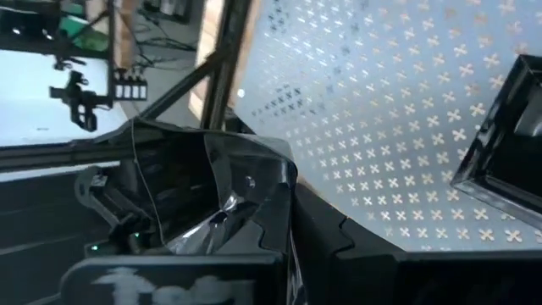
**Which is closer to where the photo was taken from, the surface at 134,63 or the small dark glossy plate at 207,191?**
The small dark glossy plate at 207,191.

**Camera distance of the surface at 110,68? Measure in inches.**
60.5 in.

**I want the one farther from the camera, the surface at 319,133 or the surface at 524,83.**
The surface at 319,133.

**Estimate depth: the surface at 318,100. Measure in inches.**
16.9 in.

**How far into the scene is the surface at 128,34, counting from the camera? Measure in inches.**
54.7 in.

